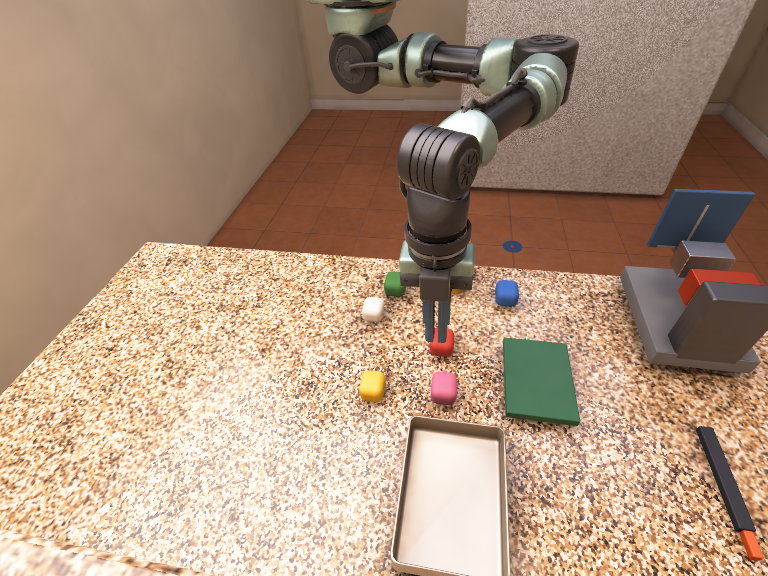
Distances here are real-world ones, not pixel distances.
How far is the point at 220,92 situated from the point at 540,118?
253.6cm

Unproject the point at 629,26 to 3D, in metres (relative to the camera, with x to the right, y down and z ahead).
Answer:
(1.201, -1.280, 2.001)

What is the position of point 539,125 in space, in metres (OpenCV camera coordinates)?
(0.911, -0.952, 2.395)

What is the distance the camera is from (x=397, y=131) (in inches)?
138.50

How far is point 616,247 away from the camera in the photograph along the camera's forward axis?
226.4 centimetres

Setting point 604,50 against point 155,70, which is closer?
point 155,70

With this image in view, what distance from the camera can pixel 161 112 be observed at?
2.018 m

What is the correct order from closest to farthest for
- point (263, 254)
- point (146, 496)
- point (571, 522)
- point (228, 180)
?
1. point (571, 522)
2. point (146, 496)
3. point (263, 254)
4. point (228, 180)

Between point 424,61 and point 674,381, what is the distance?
0.624 m

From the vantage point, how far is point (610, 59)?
210.9cm

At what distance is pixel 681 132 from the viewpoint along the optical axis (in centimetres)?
228.9

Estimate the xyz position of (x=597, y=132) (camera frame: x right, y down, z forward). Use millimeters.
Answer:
(1235, -900, 2366)

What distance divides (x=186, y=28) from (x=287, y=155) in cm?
121.8

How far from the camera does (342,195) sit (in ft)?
9.221

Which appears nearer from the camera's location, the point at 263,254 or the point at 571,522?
the point at 571,522

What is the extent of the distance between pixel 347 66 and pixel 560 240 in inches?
78.11

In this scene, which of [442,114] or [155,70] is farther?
[442,114]

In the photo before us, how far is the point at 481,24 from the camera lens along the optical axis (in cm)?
210.2

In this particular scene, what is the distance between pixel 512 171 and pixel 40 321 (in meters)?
2.521

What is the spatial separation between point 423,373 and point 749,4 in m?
2.468

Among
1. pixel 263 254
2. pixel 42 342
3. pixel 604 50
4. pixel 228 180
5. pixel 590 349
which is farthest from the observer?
pixel 228 180

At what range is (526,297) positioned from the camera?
776 millimetres

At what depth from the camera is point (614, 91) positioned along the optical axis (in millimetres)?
2206
